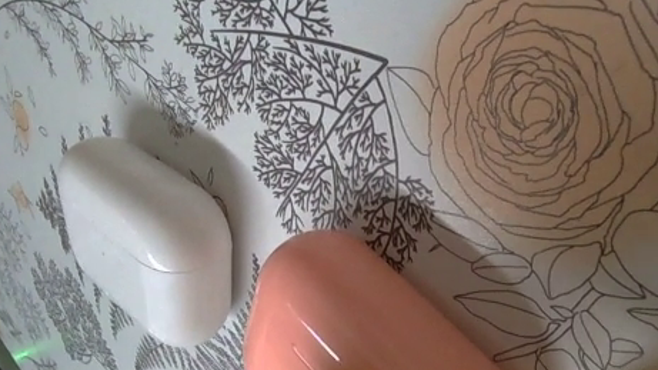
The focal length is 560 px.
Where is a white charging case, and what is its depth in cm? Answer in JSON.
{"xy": [147, 232], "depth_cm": 12.3}
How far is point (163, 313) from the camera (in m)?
0.132
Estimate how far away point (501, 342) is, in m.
0.096
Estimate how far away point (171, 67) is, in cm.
13.5
